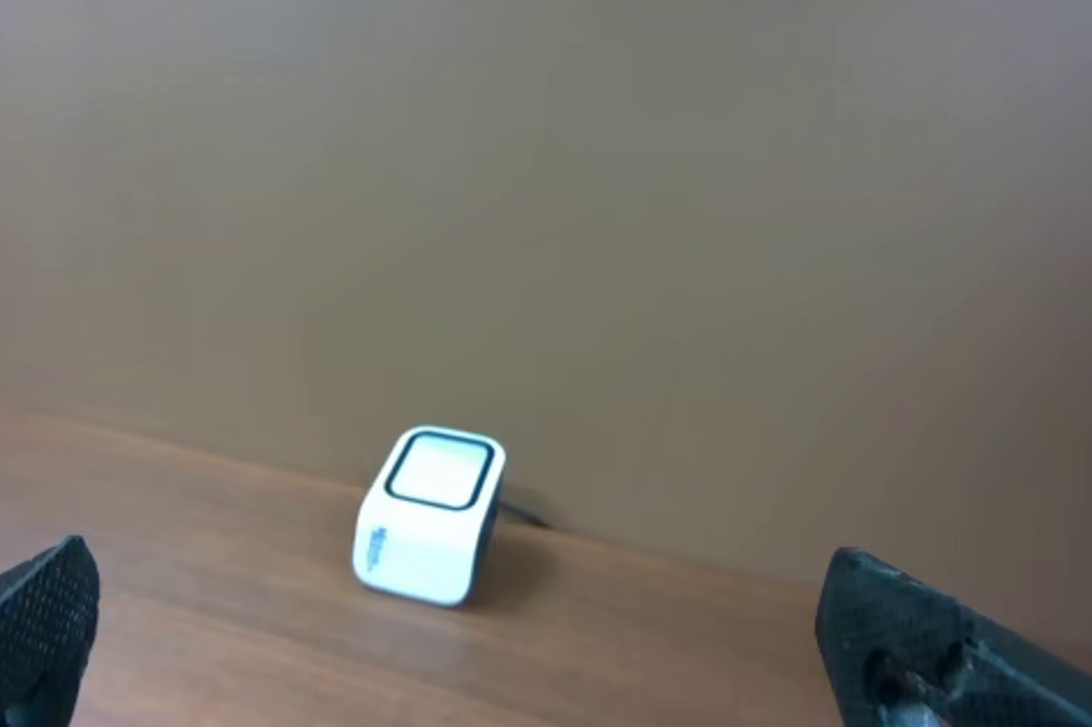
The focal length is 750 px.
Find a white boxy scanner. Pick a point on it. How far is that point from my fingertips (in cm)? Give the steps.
Where the fingertips would meet: pixel (457, 584), depth ≈ 9.5 cm
White boxy scanner: pixel (428, 511), depth ≈ 53.4 cm
Ahead = object depth − fingertip depth = 53.4 − 9.5 = 43.9 cm
Right of the fingertips ≈ -2.2 cm
Down from the fingertips ≈ 10.9 cm
Straight-line distance = √(ahead² + right² + down²) = √(43.9² + (-2.2)² + 10.9²) = 45.3 cm
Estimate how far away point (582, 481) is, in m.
0.645
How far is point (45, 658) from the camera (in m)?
0.083
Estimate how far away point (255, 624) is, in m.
0.489
